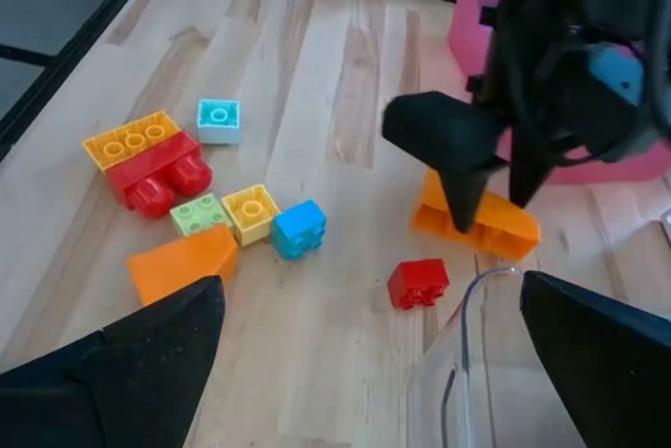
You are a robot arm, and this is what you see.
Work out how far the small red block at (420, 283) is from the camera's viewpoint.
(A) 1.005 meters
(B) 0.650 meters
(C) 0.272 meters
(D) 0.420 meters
(C) 0.272 meters
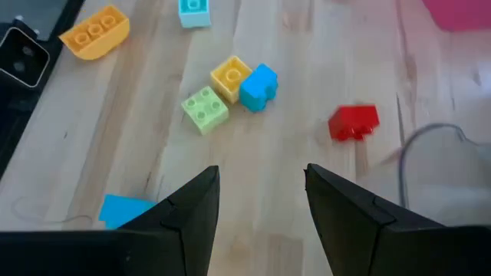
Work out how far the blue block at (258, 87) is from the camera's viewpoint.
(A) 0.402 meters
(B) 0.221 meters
(B) 0.221 meters
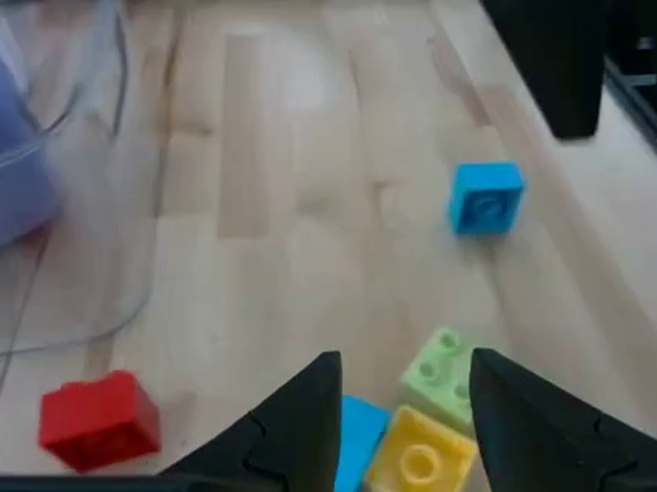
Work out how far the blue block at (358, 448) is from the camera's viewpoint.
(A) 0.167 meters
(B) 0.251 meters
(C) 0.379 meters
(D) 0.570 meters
(A) 0.167 meters
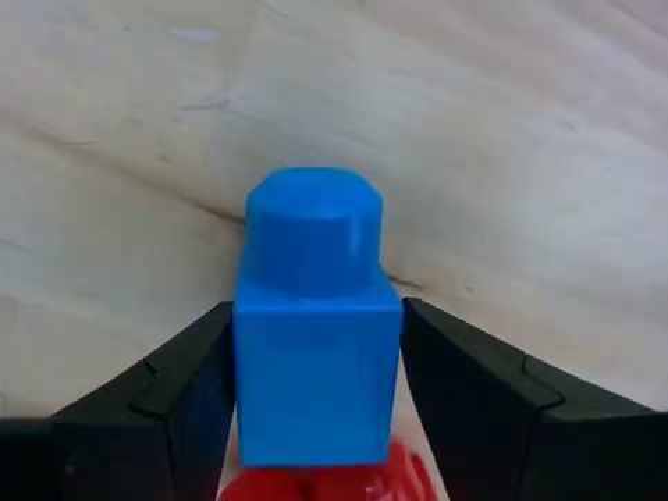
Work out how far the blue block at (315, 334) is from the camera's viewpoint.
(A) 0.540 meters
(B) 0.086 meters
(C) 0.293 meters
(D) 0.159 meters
(B) 0.086 meters
